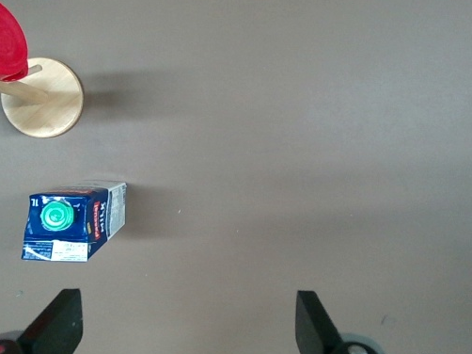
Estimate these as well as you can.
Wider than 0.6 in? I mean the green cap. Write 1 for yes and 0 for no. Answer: 1
